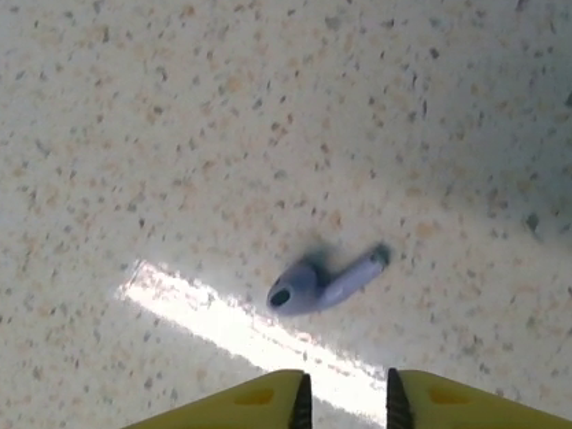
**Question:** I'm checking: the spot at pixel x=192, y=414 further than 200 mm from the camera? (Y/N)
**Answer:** N

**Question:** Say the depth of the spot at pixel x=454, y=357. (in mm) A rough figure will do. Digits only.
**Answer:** 142

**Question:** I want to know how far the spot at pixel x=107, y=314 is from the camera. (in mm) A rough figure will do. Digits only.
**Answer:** 183

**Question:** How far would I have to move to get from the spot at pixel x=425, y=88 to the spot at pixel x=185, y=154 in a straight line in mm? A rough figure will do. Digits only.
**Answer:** 72

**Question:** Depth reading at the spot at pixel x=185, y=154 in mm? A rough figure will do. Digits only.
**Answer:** 161

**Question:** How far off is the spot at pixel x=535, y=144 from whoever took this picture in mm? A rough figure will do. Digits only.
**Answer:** 125

